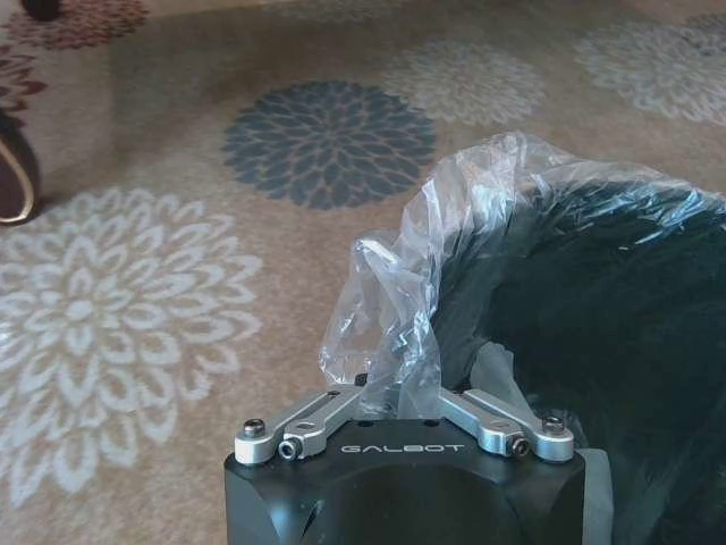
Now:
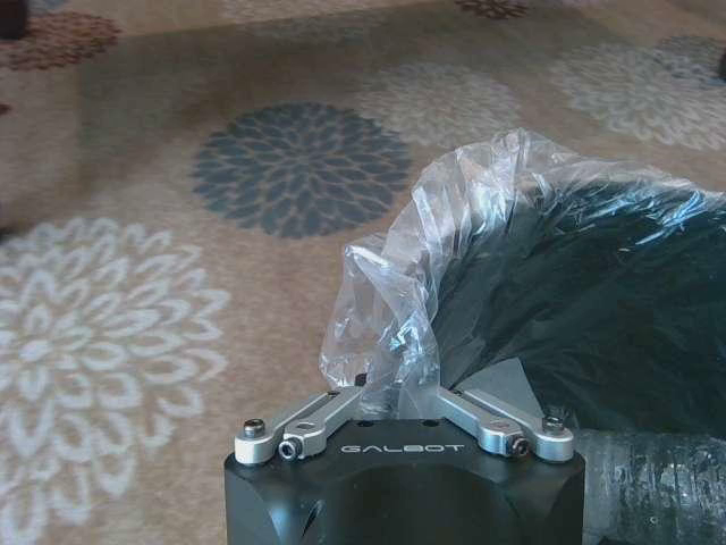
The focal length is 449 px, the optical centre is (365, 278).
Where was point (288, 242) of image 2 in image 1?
[317, 212]
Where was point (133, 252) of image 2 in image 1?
[168, 221]
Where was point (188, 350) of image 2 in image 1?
[224, 312]
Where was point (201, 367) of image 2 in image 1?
[236, 328]
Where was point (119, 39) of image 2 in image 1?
[147, 19]
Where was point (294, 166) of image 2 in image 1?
[321, 141]
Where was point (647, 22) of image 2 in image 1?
[675, 0]
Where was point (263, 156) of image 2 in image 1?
[291, 131]
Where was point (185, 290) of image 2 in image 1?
[219, 256]
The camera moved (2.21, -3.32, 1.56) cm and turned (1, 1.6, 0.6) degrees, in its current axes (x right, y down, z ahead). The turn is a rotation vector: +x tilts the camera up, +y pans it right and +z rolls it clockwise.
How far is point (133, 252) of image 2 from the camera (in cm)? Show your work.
Same point in image 1: (168, 221)
Lens distortion: small
Without the rotation = (168, 221) rotated by (-1, -1.6, -0.6) degrees = (153, 230)
Parallax in y = 230 - 252 = -22 px
Pixels from centre = 230 - 278 = -48 px
Depth = (focal length * move down - pixels from centre * move ahead) / parallax = (449 * (-3.32) - (-48) * 1.56) / (-22) = (-1490.68 - (-74.88)) / (-22) = -1415.8 / (-22) = 64.4 cm
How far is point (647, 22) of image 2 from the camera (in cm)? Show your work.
Same point in image 1: (675, 0)
Lens distortion: small
Without the rotation = (675, 0) rotated by (-1, -1.6, -0.6) degrees = (651, 13)
Parallax in y = 13 - 22 = -9 px, too small to triangulate
Depth: about 123.9 cm
